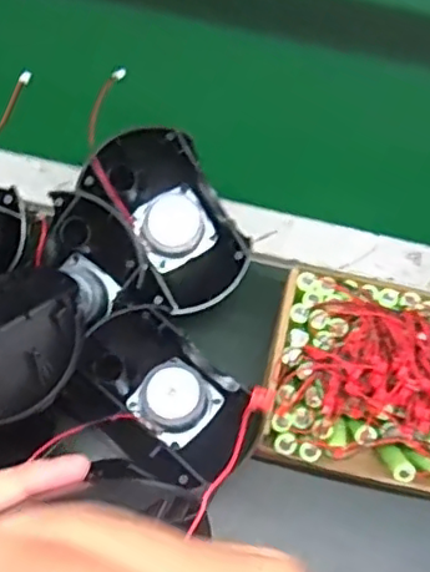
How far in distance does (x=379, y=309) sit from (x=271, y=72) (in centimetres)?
51.8

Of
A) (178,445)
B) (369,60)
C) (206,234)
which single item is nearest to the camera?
(178,445)

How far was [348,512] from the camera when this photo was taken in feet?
1.61

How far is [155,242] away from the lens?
51.6cm

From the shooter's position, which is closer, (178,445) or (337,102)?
(178,445)

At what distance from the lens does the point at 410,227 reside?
0.97 metres

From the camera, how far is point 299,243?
56.6cm

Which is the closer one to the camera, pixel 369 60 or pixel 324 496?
pixel 324 496

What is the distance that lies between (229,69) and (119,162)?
1.493 feet

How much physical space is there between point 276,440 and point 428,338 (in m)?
0.12

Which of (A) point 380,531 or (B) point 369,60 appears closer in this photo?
(A) point 380,531

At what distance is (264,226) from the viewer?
56.7 centimetres

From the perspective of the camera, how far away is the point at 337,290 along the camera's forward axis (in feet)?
1.64

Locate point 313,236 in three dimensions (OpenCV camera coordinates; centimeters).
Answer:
(7.9, -3.8, 57.2)

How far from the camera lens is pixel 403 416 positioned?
0.45 metres

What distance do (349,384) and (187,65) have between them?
0.61m

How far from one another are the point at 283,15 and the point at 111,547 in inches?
33.19

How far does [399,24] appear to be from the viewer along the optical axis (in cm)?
87.8

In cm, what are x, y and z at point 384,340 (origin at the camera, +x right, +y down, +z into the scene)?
(11.2, 3.8, 46.4)

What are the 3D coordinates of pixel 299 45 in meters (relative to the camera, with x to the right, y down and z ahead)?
(0.102, -0.288, 0.896)

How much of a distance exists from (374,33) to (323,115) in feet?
0.35

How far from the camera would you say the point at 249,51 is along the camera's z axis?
907 millimetres

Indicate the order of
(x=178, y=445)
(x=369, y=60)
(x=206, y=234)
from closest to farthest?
(x=178, y=445), (x=206, y=234), (x=369, y=60)
